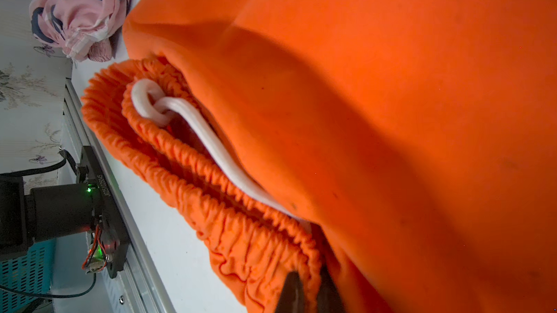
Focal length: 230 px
Would the hand remain short of the white drawstring following a 5 cm forward move along its axis?
no
To get the white drawstring straight ahead of the gripper, up or down in its camera view?
up
Lateral offset, tool tip to the white drawstring?
left: 7.0 cm
